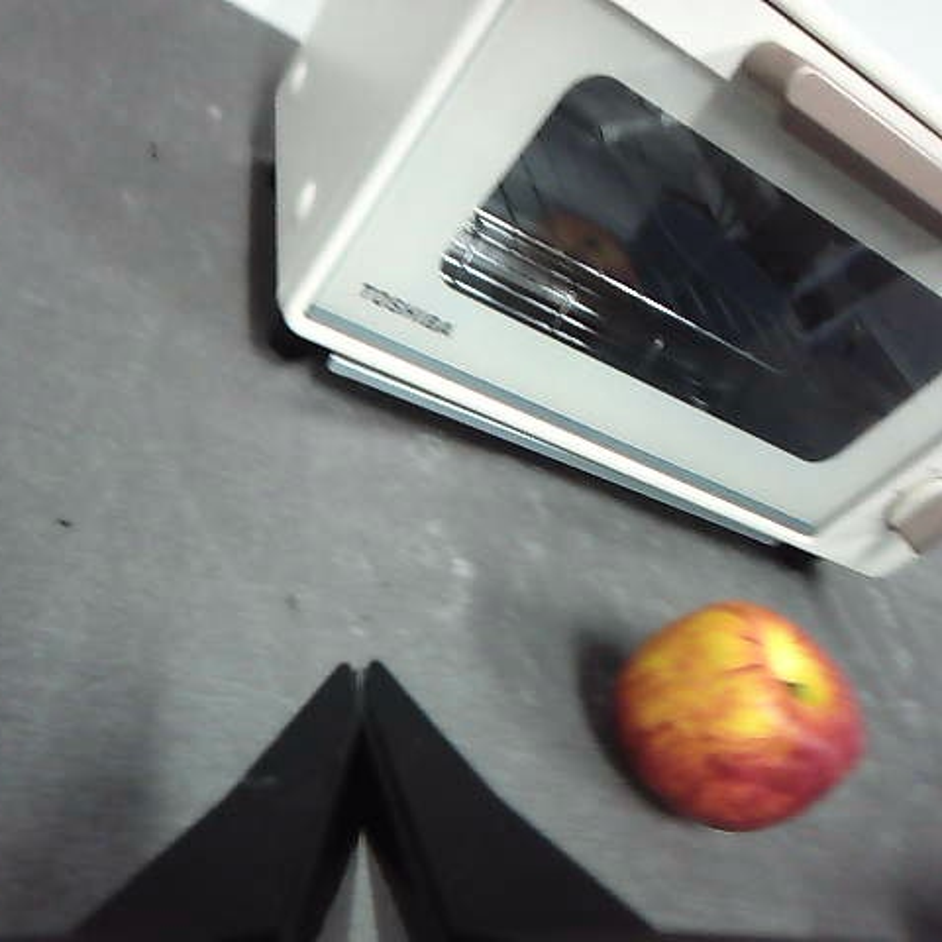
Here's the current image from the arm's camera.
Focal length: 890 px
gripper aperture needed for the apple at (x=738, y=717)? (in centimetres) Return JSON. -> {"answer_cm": 8}
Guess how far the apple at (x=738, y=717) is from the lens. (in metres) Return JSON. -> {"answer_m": 0.28}
